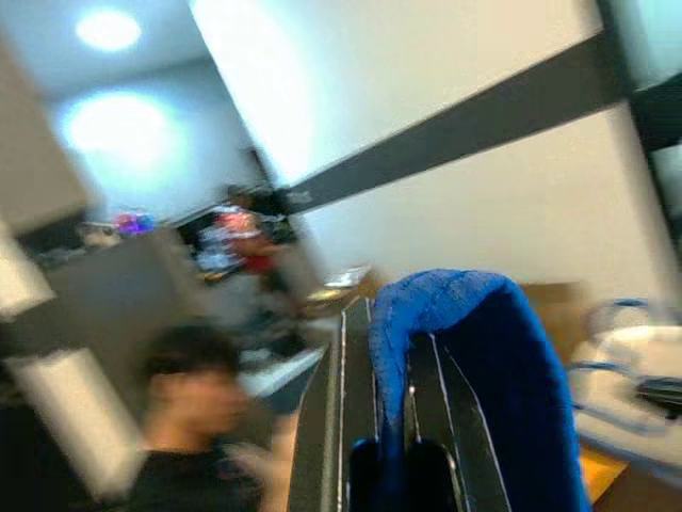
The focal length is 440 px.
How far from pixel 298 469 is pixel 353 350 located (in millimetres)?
23

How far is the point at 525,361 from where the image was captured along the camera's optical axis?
102 mm

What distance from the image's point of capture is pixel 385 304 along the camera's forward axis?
0.087 metres

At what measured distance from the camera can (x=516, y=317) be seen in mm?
100

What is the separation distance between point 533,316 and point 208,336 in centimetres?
87.6

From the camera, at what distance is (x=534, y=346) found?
0.330ft

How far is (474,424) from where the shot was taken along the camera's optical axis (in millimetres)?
69

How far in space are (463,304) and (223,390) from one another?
0.875m

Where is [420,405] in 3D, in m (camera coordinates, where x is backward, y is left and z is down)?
(-0.071, -0.012, 0.025)

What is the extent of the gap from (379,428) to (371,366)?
12mm

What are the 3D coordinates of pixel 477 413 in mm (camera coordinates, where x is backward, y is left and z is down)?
(-71, -22, 26)

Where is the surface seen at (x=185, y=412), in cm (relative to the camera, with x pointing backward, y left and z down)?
(-87.8, 32.2, 32.0)

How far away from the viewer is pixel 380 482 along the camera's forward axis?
0.218 ft

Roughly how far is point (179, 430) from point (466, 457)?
0.951 m

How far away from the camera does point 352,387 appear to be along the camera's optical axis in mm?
74

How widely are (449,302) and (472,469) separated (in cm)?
3.5

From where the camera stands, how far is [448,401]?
0.072m

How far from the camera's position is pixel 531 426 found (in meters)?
0.101
